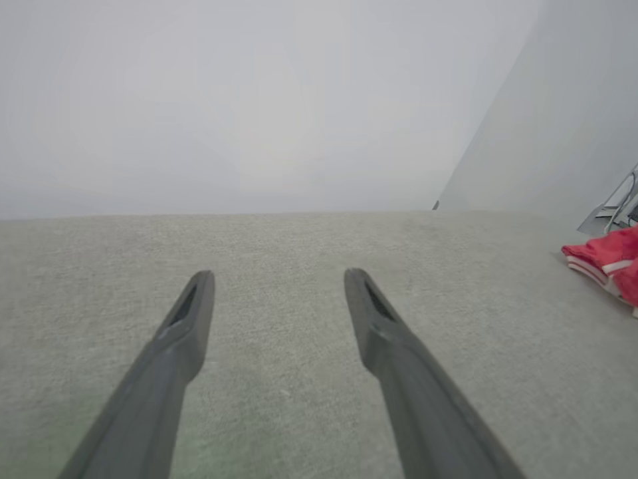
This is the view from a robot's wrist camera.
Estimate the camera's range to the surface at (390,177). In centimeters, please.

57.3

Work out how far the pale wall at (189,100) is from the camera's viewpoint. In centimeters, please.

33.9

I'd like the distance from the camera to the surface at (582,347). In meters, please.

0.250

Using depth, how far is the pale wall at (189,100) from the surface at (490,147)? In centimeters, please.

58.9

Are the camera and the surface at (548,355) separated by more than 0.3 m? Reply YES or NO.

NO

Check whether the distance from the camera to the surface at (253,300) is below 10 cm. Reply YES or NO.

NO

